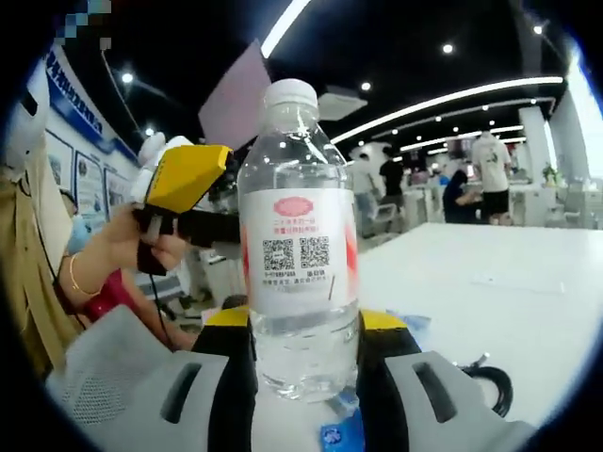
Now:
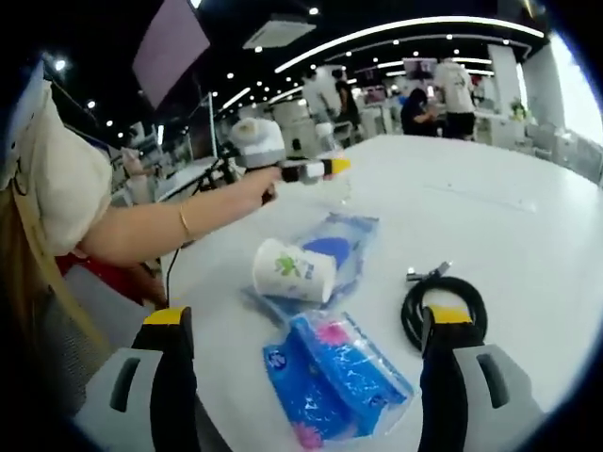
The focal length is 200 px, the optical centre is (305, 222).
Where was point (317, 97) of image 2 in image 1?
[365, 177]
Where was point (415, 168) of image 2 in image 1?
[460, 262]
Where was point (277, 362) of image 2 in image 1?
[332, 438]
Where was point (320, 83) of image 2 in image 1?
[368, 162]
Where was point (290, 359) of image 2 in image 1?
[344, 435]
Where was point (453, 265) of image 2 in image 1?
[490, 356]
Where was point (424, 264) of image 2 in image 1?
[466, 357]
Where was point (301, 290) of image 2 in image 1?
hidden
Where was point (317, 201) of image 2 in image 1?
[371, 294]
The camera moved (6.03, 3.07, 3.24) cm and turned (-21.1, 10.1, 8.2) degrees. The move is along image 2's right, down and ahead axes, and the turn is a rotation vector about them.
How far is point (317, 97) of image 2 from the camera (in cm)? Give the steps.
Match in image 1: (365, 177)
Lens distortion: too large to triangulate
Depth ≈ 309.8 cm
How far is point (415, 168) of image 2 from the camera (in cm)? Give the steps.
Match in image 1: (460, 262)
Lens distortion: too large to triangulate
Depth ≈ 50.6 cm
